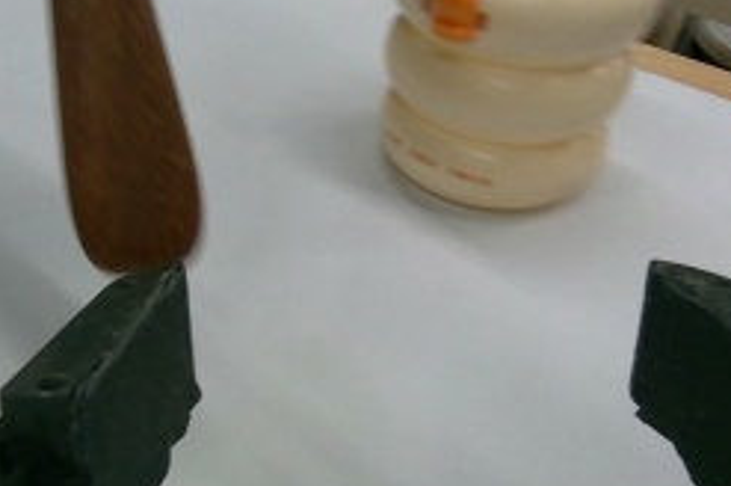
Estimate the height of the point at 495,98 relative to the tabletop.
2.1 in

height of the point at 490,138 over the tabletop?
1.5 in

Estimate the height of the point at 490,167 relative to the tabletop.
1.0 in

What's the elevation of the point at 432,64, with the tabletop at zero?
2.4 in

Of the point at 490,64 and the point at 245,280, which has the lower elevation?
The point at 245,280

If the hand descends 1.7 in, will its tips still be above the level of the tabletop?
Yes

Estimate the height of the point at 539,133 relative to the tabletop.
1.6 in

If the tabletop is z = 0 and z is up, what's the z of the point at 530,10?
3.5 in

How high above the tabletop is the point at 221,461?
0.0 in

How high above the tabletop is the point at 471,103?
2.0 in

